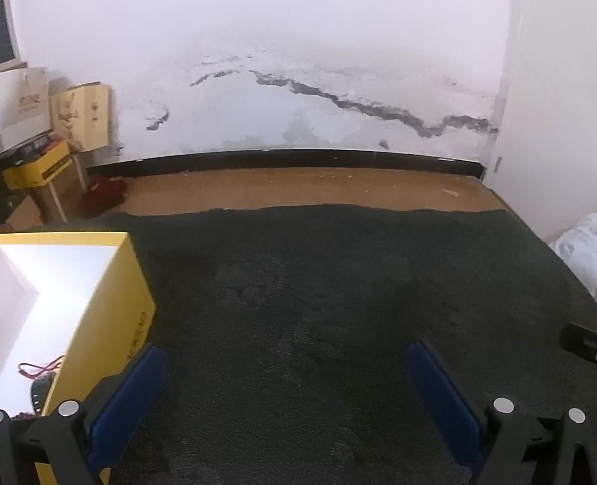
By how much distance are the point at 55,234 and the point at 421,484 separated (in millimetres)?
426

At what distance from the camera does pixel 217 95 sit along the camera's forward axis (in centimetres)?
133.8

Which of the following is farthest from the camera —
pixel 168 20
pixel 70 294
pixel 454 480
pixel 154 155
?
pixel 154 155

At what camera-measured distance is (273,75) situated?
131.5 centimetres

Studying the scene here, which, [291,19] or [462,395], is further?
[291,19]

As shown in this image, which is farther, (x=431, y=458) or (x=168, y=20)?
(x=168, y=20)

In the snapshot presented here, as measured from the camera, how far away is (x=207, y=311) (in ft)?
1.038

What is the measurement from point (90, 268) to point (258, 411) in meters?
0.230

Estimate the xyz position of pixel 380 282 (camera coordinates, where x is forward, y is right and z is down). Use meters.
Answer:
(0.369, 0.104, 0.050)

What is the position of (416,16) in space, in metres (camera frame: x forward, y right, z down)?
(1.150, 0.626, -1.178)

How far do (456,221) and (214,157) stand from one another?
1.338m

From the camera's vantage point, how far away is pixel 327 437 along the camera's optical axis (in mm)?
218

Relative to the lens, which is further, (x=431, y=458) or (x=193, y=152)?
(x=193, y=152)

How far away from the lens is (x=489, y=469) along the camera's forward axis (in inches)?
1.59

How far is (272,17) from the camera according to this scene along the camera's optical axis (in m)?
1.126

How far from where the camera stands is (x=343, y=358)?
28.3 centimetres

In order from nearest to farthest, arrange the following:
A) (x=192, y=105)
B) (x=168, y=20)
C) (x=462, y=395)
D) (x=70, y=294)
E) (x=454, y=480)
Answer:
(x=462, y=395) → (x=454, y=480) → (x=70, y=294) → (x=168, y=20) → (x=192, y=105)

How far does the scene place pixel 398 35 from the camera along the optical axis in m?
1.224

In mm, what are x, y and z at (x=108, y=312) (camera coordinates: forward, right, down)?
(208, -157, 56)

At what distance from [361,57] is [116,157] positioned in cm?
141.3

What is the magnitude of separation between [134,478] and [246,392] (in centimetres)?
13.5

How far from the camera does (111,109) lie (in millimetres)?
1247

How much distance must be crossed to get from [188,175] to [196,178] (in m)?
0.068
